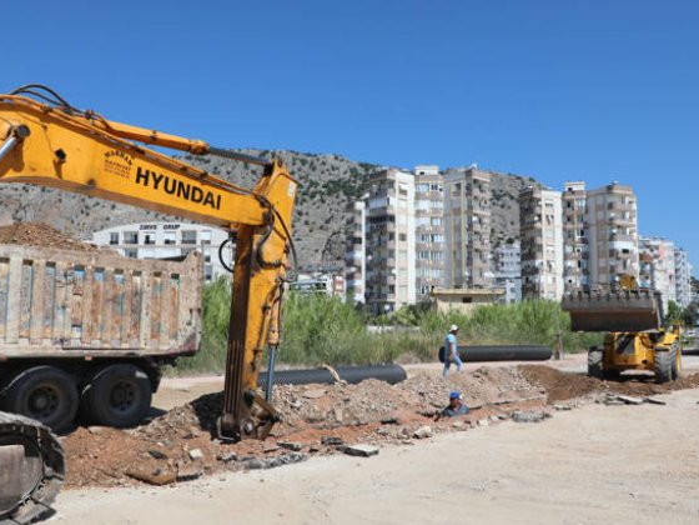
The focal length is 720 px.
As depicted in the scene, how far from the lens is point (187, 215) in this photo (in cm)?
881

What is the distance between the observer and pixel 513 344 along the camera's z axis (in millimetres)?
34040

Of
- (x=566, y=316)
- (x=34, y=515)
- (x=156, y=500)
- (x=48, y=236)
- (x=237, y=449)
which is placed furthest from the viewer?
(x=566, y=316)

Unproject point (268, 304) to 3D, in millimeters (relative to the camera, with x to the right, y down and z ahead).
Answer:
(-1084, 563, 9669)

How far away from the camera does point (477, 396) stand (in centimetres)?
1470

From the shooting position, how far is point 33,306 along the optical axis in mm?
10530

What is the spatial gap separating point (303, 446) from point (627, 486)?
4059 millimetres

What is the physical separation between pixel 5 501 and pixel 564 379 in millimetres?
15675

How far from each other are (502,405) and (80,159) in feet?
33.4

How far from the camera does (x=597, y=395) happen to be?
55.2 ft

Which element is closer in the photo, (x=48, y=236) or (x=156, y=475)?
(x=156, y=475)

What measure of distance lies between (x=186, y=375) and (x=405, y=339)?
1140cm

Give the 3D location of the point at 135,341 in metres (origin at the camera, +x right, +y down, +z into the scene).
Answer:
(-3.49, 1.29, 11.66)

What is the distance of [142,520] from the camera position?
634 centimetres

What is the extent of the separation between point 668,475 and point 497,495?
2.56 metres

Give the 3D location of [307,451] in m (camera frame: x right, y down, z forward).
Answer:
(-0.56, 2.53, 9.64)

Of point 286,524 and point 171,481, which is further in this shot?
point 171,481

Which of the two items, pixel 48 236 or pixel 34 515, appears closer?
pixel 34 515

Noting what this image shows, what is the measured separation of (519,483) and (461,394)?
621 centimetres

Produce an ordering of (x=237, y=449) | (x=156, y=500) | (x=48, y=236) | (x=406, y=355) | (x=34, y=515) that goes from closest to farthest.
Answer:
(x=34, y=515) → (x=156, y=500) → (x=237, y=449) → (x=48, y=236) → (x=406, y=355)

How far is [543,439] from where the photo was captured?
11291 mm

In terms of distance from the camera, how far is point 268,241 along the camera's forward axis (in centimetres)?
974

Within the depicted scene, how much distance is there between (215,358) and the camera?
2144 cm
